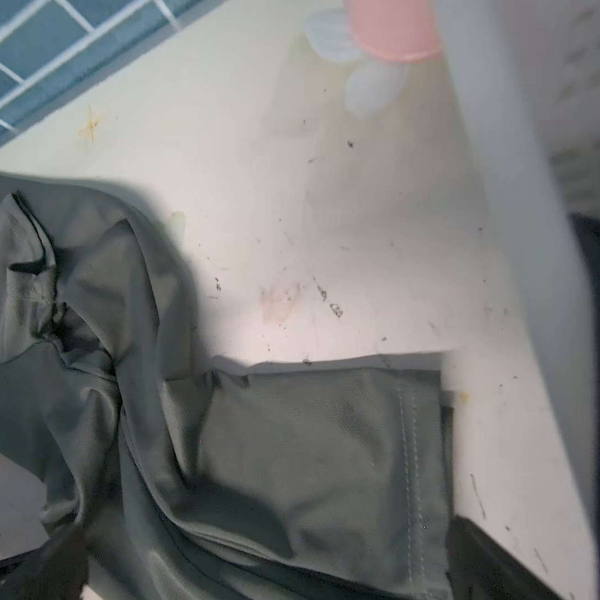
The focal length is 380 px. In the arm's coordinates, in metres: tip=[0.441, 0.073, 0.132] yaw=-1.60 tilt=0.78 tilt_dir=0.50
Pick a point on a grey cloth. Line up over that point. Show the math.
Grey cloth: pixel (257, 497)
Spot straight below the gripper: (354, 465)
Gap right in the picture ≈ -0.056 m
Gap up in the picture ≈ -0.022 m
Picture right, in the arm's axes = (cos(yaw), sin(yaw)) = (cos(-1.60), sin(-1.60)) = (-0.029, -1.000)
Picture up, in the arm's axes = (-sin(yaw), cos(yaw)) = (1.000, -0.029)
Move = gap right × picture right + gap up × picture up = -0.056 × (-0.029, -1.000) + (-0.022) × (1.000, -0.029) = (-0.020, 0.057) m
New position = tip + move = (0.441, 0.073) + (-0.020, 0.057) = (0.421, 0.130) m
Length of the move = √((-0.020)² + 0.057²) = 0.060 m
Lined up already (within 0.02 m)? 0.060 ≥ 0.02, so no
